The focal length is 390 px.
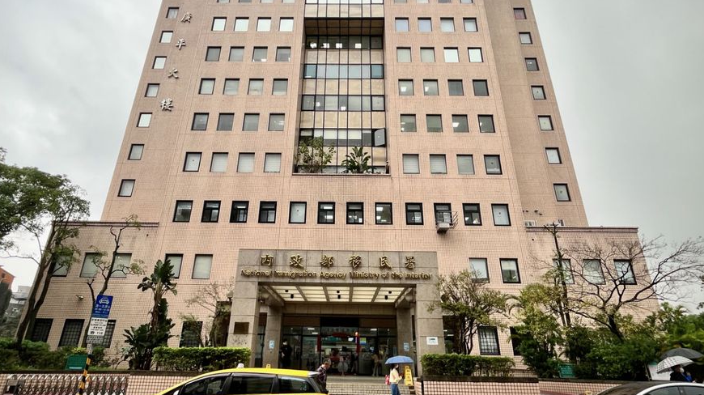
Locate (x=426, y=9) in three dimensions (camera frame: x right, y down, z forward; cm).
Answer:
(679, -1718, 3544)

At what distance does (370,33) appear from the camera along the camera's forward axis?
36377 millimetres

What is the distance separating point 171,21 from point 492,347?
129 feet

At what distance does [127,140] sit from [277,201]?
14.4m

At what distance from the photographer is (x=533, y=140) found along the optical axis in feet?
104

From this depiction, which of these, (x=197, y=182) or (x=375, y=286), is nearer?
(x=375, y=286)

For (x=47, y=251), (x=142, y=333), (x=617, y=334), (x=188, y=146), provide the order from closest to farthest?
(x=142, y=333) → (x=617, y=334) → (x=47, y=251) → (x=188, y=146)

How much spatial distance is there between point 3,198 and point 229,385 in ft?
81.3

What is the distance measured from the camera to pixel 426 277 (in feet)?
57.0

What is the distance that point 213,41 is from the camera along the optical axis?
111ft

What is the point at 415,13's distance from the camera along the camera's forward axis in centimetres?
3528

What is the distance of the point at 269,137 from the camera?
2999cm

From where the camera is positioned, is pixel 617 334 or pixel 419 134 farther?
pixel 419 134

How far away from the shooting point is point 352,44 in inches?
1426

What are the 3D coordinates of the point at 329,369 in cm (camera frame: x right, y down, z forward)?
(-150, 1139, 2588)

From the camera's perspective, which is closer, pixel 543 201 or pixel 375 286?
pixel 375 286

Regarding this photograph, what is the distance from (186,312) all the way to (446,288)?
16050mm

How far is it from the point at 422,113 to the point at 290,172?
1146 cm

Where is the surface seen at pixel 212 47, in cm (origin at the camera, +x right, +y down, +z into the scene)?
(-1234, -1327, 3370)

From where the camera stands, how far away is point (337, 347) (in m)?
26.4

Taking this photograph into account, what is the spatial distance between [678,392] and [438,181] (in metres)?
21.3

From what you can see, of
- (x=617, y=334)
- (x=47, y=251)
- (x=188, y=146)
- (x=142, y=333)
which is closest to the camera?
(x=142, y=333)

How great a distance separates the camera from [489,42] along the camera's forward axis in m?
33.2
